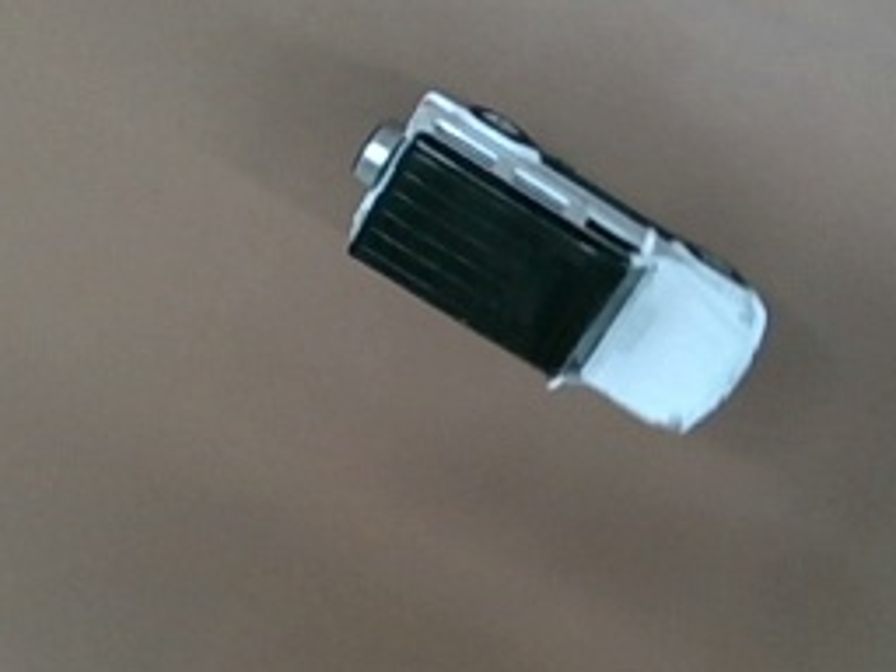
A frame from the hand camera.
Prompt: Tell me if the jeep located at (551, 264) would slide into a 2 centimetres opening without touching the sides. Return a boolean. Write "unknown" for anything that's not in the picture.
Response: false

